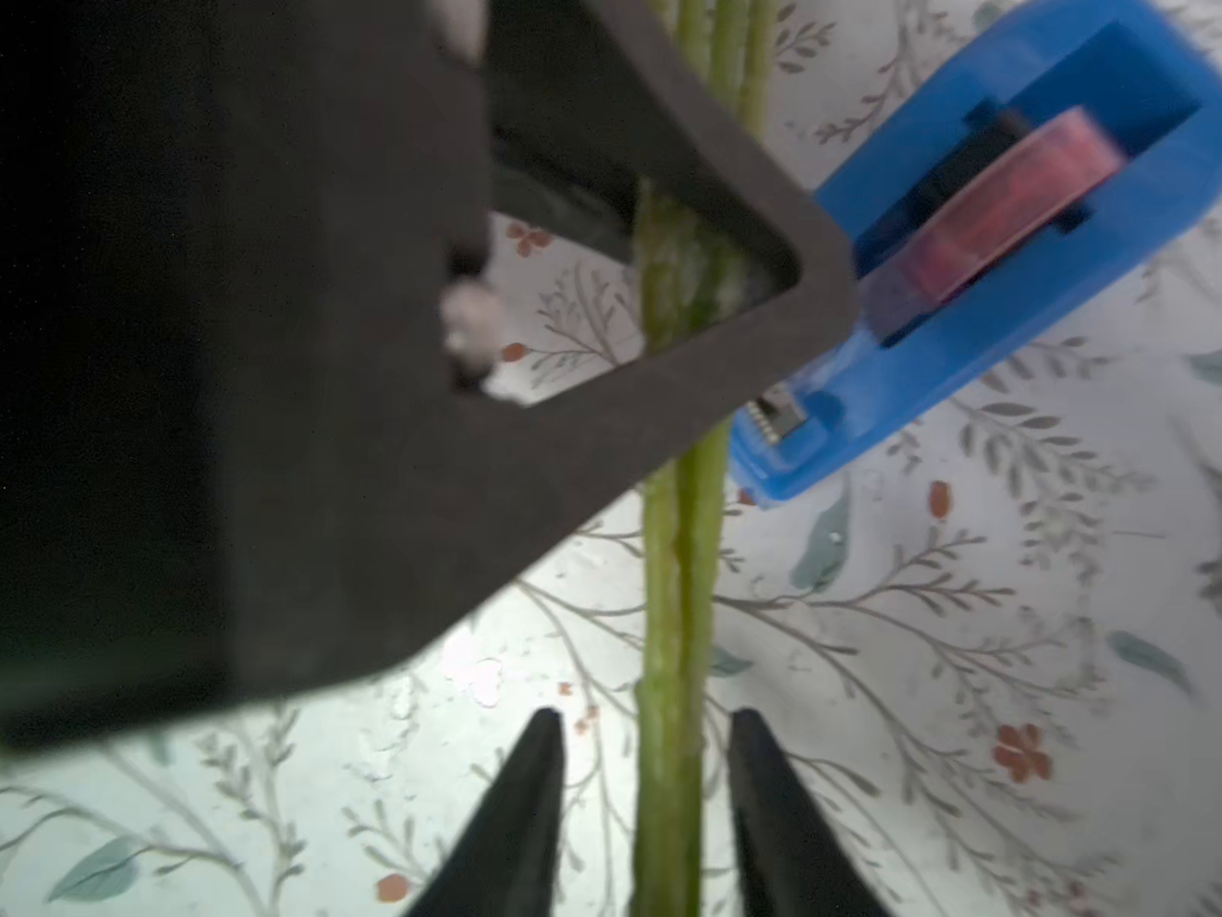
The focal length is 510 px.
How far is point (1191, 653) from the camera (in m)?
0.129
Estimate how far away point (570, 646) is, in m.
0.148
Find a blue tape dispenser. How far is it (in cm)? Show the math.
Location: (1072, 141)
Edges: (876, 132), (1029, 340)
Size in pixels = sqrt((1029 - 876)^2 + (340 - 132)^2) = 258 px
Real size: about 5.1 cm
Depth = focal length * real size / size in pixels = 510 * 5.1 / 258 = 10.1 cm
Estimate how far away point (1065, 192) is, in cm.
9.2
